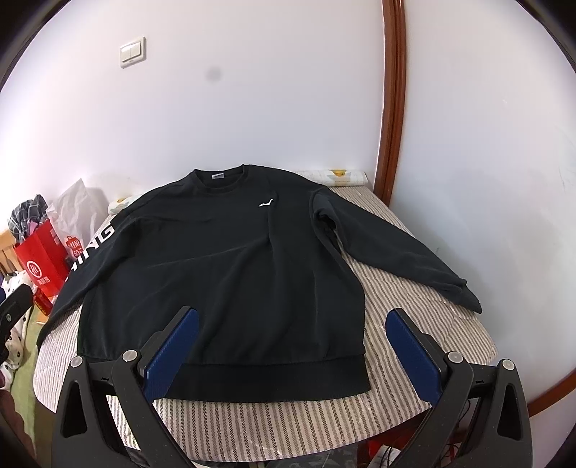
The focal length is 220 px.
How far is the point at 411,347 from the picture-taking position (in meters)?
0.08

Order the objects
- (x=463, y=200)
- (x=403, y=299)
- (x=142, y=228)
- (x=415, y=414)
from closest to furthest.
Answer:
(x=415, y=414)
(x=403, y=299)
(x=463, y=200)
(x=142, y=228)

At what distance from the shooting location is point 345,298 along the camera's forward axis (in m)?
0.32

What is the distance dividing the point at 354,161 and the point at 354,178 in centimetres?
7.8

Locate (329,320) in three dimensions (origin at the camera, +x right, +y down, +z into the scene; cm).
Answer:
(5.2, 10.4, 29.3)

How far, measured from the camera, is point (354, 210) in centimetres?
53.6

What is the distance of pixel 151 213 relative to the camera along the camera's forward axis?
1.748 feet

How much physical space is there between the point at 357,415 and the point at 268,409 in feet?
0.32

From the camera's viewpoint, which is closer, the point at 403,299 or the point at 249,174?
the point at 403,299

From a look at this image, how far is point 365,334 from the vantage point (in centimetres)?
27.1

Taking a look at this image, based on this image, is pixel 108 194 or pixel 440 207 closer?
pixel 440 207

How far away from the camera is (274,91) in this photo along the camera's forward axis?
0.55m

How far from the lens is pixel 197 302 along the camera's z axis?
0.32 metres

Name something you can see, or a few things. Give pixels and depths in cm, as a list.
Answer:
- striped table (425,313): 28.4 cm
- black sweatshirt (230,266): 37.6 cm

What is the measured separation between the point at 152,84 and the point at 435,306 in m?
0.91

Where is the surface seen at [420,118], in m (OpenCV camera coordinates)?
(0.375, -0.372, 0.491)

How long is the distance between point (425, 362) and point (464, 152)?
531 mm

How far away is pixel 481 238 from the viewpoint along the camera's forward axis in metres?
0.36
